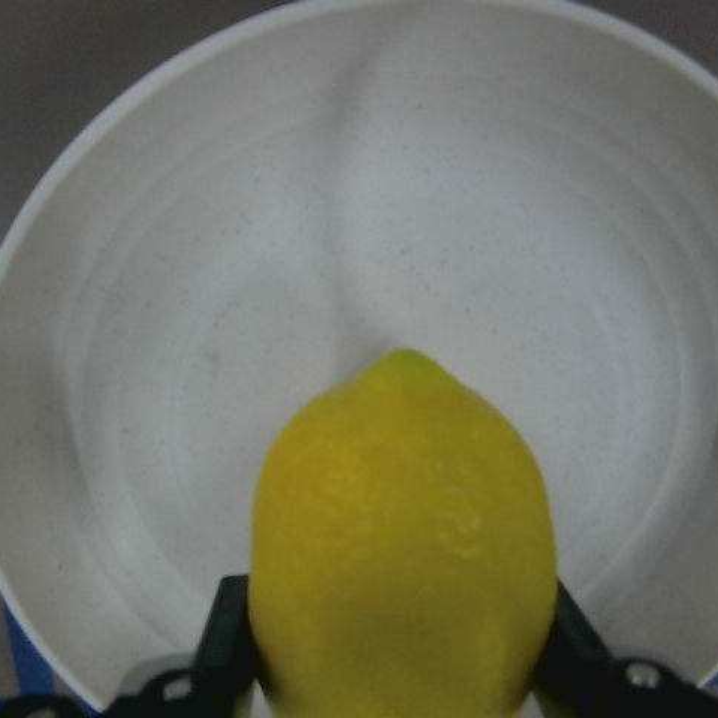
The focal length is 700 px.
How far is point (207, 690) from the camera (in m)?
0.110
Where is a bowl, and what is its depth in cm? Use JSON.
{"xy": [513, 190], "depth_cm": 15.8}
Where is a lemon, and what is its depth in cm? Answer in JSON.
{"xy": [403, 584], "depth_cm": 11.8}
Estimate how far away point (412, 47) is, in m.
0.139
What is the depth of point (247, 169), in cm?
15.2
